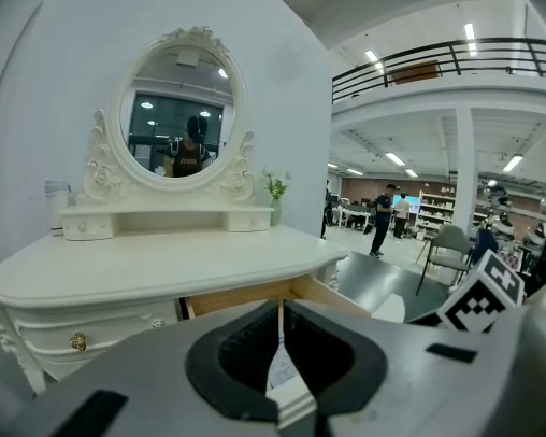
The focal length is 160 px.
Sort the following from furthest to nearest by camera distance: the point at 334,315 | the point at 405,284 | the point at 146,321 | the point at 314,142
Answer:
the point at 405,284 > the point at 314,142 > the point at 146,321 > the point at 334,315

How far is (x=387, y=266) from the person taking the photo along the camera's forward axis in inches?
92.72

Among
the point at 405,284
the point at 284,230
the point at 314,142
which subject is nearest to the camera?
the point at 284,230

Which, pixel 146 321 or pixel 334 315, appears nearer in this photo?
pixel 334 315

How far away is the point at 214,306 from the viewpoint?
34.7 cm

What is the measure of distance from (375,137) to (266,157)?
4.128m

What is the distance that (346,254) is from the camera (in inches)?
18.62

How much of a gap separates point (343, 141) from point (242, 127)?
4.004 metres

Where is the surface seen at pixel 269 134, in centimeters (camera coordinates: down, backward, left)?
(-41.0, -73.2, 2.0)

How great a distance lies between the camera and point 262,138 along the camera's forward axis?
2.349 feet

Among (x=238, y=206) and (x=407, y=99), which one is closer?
(x=238, y=206)

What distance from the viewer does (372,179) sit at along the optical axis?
494.9 centimetres

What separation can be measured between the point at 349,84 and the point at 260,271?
420.1 cm

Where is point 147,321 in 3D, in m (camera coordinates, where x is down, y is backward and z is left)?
(0.186, -0.222, 0.228)

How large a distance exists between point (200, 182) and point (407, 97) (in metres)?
3.156

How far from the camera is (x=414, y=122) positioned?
2.020 m

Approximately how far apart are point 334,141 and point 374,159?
4.936 ft

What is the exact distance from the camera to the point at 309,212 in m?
1.000

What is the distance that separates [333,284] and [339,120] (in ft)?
11.284

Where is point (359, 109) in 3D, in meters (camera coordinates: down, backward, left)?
(-2.031, -2.434, -1.592)

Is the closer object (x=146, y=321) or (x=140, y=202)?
(x=146, y=321)

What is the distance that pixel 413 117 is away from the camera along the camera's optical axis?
6.149 ft

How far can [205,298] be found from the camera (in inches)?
13.13
